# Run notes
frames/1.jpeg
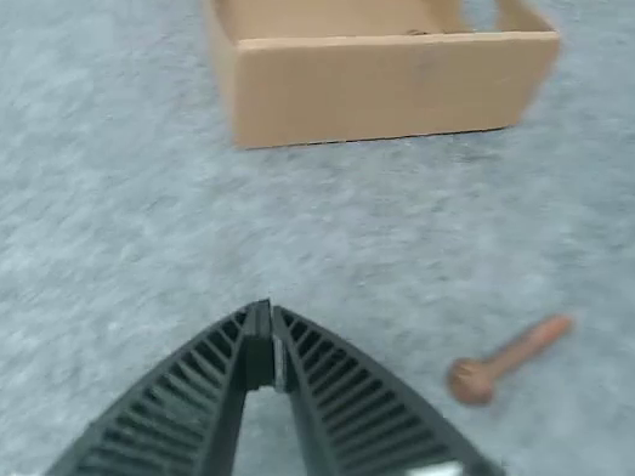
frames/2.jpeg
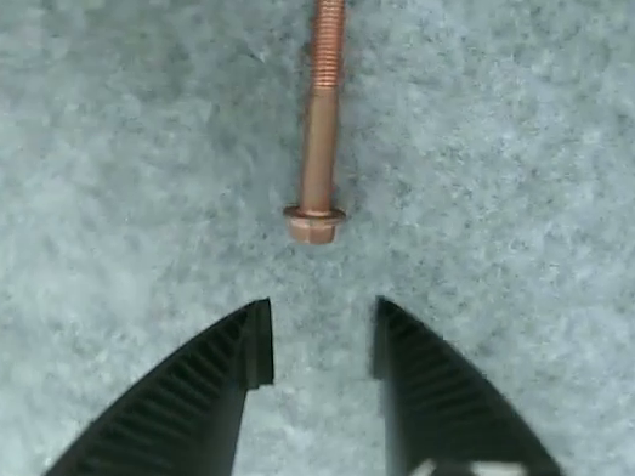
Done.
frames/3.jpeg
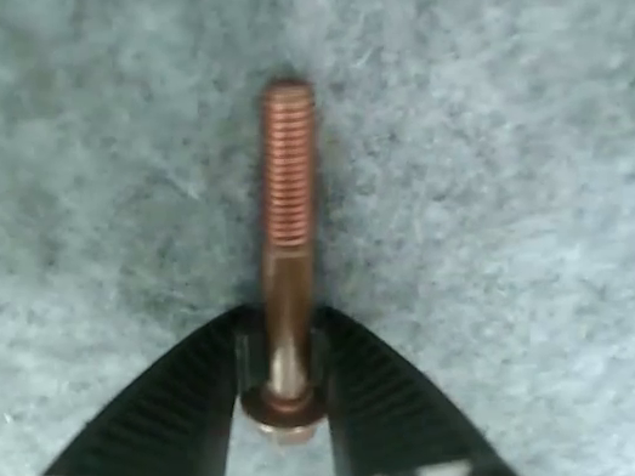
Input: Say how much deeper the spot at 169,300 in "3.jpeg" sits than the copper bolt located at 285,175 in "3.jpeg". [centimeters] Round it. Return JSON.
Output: {"answer_cm": 2}
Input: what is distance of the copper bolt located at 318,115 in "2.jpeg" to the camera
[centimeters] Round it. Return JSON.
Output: {"answer_cm": 17}
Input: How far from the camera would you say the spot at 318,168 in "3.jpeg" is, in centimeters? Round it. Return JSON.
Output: {"answer_cm": 10}
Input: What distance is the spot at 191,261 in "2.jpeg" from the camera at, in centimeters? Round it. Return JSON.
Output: {"answer_cm": 19}
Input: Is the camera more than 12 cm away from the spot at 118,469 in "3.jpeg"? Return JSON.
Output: {"answer": false}
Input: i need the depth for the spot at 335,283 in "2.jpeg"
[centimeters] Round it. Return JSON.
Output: {"answer_cm": 19}
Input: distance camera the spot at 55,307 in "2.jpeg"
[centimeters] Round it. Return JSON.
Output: {"answer_cm": 20}
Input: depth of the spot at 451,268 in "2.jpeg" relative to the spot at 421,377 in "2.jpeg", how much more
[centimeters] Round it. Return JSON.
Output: {"answer_cm": 9}
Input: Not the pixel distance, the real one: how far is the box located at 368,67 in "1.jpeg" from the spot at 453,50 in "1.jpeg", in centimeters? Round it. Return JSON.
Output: {"answer_cm": 5}
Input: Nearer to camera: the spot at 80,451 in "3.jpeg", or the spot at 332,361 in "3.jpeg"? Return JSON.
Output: {"answer": "spot at 80,451 in \"3.jpeg\""}
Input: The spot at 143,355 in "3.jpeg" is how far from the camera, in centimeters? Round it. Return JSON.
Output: {"answer_cm": 12}
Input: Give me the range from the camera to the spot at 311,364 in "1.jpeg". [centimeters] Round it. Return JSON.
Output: {"answer_cm": 11}
